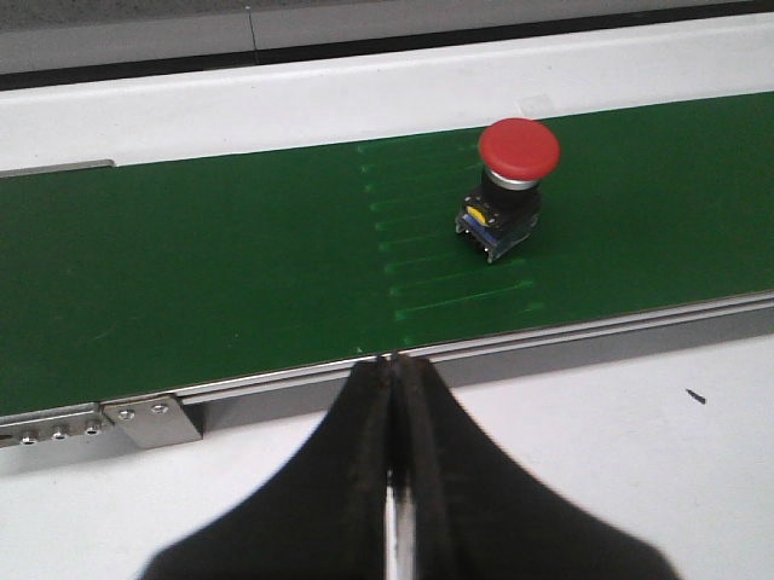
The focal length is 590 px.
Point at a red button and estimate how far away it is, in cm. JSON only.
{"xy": [520, 150], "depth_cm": 27.9}
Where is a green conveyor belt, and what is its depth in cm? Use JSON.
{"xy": [157, 277], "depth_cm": 32.0}
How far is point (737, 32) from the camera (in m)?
0.566
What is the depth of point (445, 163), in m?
0.372
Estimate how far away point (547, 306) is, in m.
0.320
